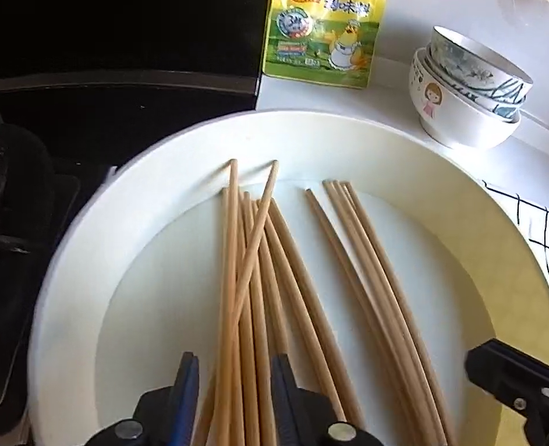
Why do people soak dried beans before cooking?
Soaking softens the beans so they cook faster and more evenly.

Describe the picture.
A gripper is positioned over wooden chopsticks in a large round cream container, with a yellow and green packet and some stacked patterned bowls behind it.

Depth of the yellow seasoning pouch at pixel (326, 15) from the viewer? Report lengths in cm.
34.5 centimetres

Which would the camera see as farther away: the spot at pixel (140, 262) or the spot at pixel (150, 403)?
The spot at pixel (140, 262)

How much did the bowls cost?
Can't tell from the photo.

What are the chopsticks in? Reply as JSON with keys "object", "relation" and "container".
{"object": "chopsticks", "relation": "in", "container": "large round cream container"}

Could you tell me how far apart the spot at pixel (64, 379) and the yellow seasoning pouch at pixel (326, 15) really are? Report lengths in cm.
40.0 centimetres

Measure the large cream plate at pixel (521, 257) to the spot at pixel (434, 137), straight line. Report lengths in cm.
21.3 centimetres

